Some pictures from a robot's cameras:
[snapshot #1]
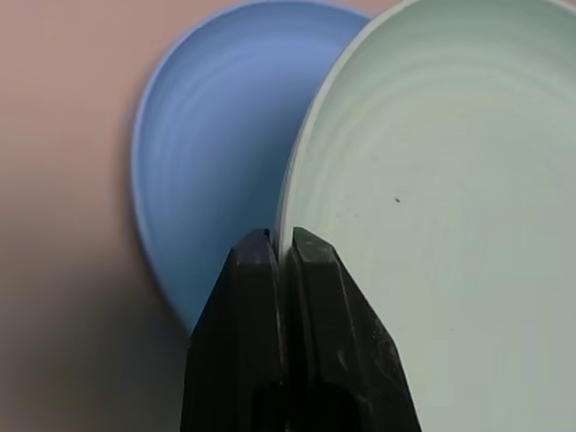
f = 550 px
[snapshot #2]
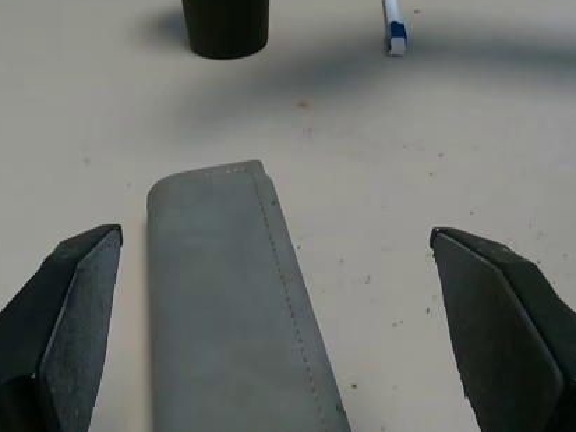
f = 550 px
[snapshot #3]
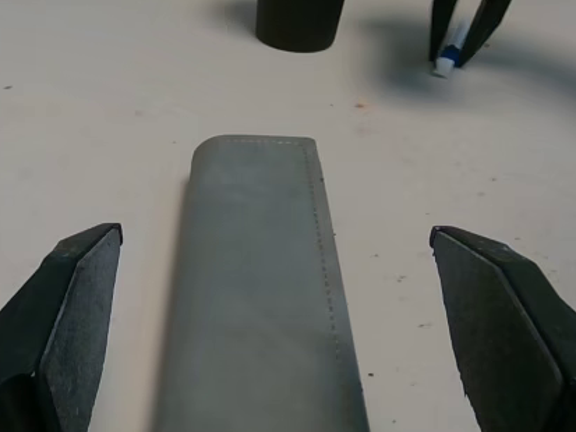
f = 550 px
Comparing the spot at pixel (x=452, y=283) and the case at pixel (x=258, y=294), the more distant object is the case at pixel (x=258, y=294).
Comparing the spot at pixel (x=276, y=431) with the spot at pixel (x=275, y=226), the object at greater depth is the spot at pixel (x=275, y=226).
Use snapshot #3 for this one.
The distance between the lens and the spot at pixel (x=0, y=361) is 7.4 centimetres.
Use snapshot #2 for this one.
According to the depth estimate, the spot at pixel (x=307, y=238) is 25.0 centimetres from the camera.
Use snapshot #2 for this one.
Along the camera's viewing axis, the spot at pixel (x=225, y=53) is 38.0 centimetres out.
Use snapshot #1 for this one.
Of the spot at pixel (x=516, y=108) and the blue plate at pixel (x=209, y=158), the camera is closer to the spot at pixel (x=516, y=108).
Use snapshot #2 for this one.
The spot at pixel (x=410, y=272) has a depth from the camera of 23.5 centimetres.
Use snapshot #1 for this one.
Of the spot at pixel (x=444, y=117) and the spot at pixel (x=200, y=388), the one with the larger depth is the spot at pixel (x=444, y=117).
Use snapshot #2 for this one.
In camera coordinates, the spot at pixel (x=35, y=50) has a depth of 40.5 centimetres.
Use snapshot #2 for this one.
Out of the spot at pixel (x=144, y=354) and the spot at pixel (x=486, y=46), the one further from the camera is the spot at pixel (x=486, y=46).
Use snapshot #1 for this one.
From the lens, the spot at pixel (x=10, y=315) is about 16.8 centimetres away.
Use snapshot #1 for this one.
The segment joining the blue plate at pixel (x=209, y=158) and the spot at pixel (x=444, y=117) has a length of 9.1 centimetres.
